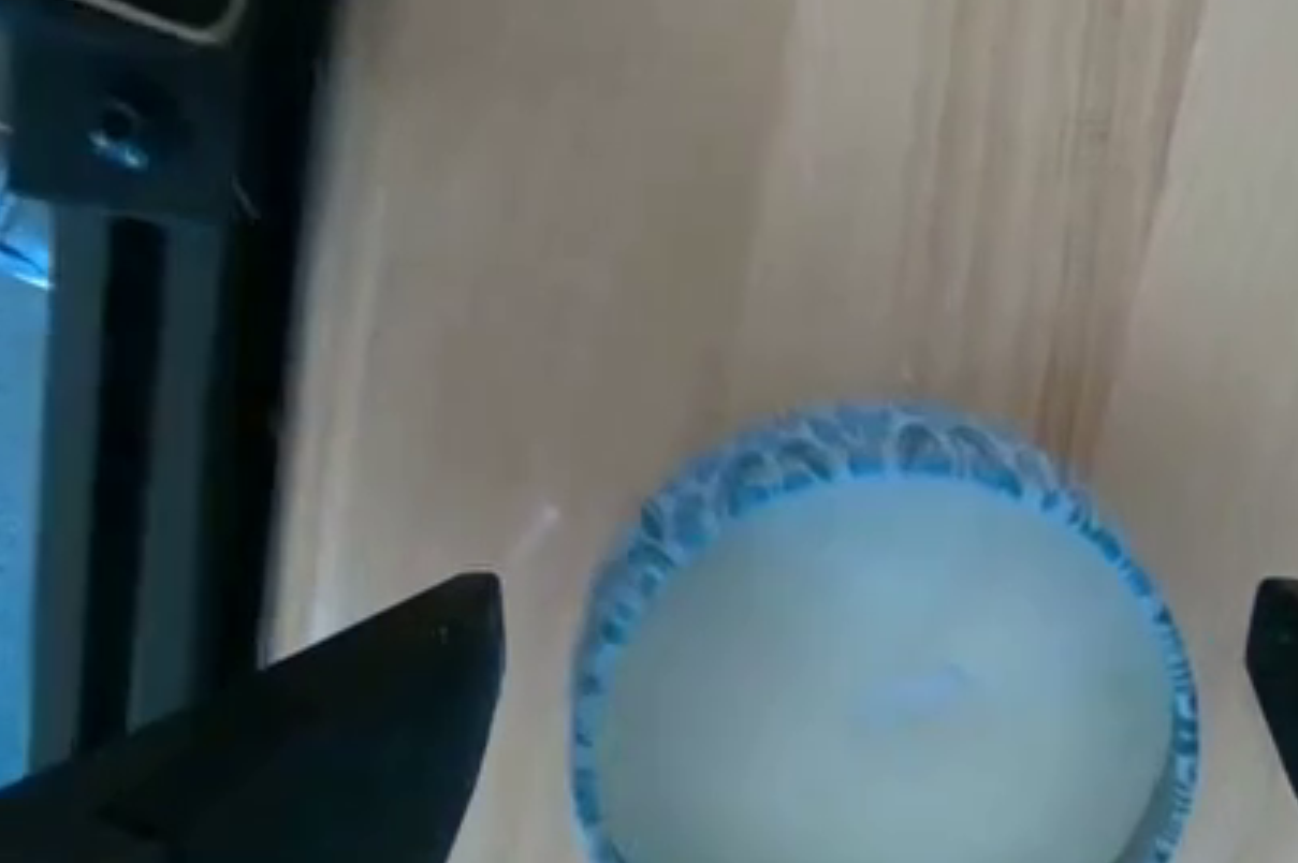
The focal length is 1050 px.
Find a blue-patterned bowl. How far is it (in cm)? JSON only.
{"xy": [884, 690], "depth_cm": 10.0}
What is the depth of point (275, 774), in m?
0.067
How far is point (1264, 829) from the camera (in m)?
0.138
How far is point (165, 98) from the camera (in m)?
0.109
